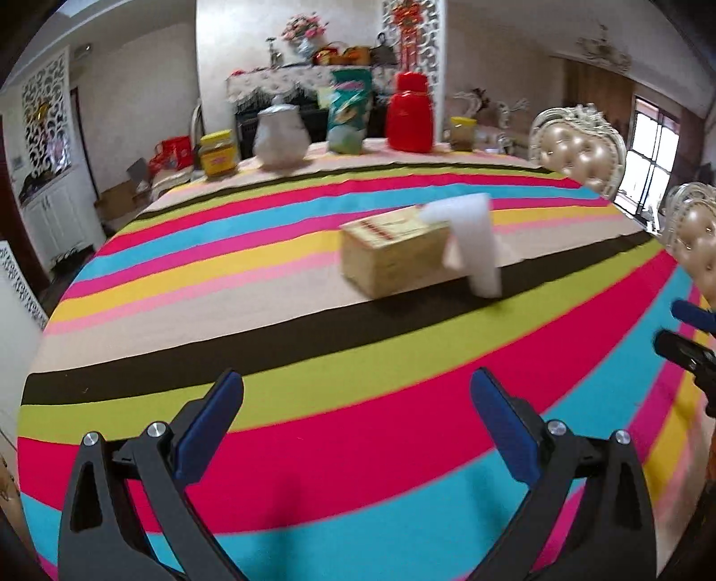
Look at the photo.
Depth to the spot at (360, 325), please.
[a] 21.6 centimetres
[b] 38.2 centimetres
[a]
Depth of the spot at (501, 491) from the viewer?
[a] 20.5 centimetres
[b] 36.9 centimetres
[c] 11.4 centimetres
[c]
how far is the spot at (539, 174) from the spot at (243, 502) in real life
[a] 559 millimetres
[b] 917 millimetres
[b]
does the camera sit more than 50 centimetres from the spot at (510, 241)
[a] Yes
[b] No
[b]
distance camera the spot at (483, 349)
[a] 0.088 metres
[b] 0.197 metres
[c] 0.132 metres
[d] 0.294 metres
[b]
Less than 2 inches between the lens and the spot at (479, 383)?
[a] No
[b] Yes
[a]
